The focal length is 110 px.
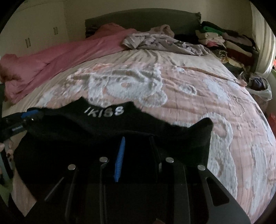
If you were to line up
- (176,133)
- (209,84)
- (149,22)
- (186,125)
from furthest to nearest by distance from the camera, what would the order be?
1. (149,22)
2. (209,84)
3. (186,125)
4. (176,133)

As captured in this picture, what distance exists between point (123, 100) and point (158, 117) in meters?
0.100

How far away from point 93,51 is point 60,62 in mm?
284

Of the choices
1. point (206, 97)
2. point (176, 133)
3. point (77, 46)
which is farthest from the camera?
point (77, 46)

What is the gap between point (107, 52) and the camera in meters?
0.697

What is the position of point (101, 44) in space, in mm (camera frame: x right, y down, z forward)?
(-295, -542, 693)

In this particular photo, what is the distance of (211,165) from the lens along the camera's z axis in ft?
0.433

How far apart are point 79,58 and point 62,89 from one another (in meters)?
0.430

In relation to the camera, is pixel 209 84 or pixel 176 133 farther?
pixel 209 84

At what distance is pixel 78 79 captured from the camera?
39.0 centimetres

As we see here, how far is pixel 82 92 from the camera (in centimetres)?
31.2

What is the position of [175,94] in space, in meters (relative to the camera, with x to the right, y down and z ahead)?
(0.103, -0.050, 0.279)

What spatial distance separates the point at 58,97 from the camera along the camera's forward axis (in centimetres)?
31.8

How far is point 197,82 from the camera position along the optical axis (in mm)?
333

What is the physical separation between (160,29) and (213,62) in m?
1.034

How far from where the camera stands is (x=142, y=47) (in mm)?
739

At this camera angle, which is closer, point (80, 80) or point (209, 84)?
point (209, 84)

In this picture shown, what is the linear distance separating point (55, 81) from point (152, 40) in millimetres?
794

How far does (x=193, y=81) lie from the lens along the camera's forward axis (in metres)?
0.339

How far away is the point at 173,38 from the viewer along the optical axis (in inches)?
48.82

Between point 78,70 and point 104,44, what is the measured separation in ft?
1.288

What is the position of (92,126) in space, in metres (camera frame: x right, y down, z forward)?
(-0.089, 0.028, 0.196)

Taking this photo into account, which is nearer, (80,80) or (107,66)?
(80,80)
